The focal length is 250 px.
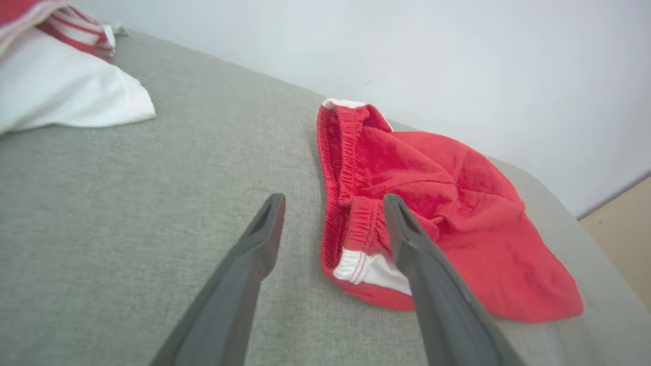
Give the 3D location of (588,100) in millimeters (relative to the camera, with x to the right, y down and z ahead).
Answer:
(769, -274, 679)

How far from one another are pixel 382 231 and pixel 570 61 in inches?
32.52

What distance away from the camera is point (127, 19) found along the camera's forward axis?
442mm

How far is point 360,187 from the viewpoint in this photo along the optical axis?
227mm

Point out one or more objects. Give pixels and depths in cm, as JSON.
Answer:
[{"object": "garment", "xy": [447, 204], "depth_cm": 20.8}]

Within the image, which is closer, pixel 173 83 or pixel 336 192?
pixel 336 192

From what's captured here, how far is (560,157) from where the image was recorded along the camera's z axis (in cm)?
82.3

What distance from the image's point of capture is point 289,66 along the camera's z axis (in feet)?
1.77

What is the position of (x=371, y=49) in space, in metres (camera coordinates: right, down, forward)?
(0.099, -0.317, 0.532)

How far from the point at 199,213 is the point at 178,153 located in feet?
0.20

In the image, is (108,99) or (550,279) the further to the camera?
(550,279)

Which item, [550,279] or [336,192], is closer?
[336,192]

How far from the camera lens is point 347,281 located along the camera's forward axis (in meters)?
0.15

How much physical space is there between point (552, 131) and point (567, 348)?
0.77 metres

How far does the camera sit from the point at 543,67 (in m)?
0.60

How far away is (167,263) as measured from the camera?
145 mm

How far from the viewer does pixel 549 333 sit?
236mm

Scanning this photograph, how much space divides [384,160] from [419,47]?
0.44m
